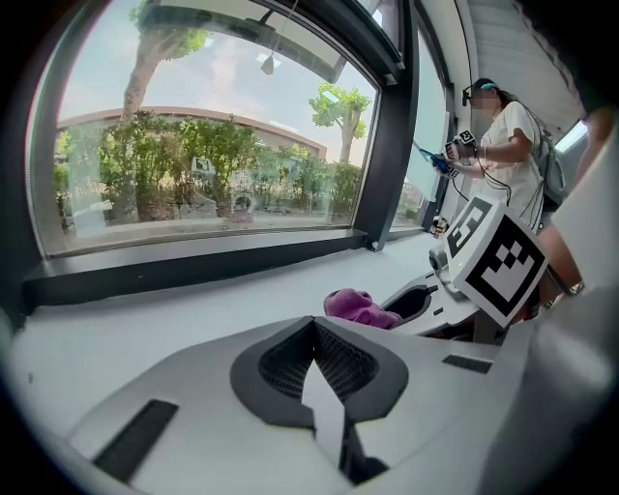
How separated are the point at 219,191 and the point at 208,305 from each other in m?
0.210

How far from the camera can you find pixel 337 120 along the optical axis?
33.0cm

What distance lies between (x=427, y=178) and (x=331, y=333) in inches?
60.88

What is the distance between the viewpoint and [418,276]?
392mm

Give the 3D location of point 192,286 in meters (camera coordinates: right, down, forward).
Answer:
(-0.181, 0.062, 0.188)

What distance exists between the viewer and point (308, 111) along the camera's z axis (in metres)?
0.277

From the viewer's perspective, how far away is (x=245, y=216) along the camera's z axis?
0.991 ft

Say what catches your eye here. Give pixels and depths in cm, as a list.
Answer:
- cloth [358, 308]: 16.8 cm

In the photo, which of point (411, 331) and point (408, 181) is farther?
point (408, 181)

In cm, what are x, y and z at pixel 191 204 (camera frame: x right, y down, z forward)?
(-22.1, -8.1, 22.6)

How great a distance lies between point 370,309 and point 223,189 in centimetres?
32.2

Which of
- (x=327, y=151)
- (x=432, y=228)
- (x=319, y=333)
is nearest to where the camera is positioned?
(x=319, y=333)

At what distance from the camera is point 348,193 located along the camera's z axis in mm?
473

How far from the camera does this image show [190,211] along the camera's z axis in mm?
228

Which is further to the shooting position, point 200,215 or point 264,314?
point 200,215

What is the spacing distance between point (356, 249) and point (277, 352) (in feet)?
1.441

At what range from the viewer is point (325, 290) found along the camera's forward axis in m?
0.261

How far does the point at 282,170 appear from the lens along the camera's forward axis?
31.3cm
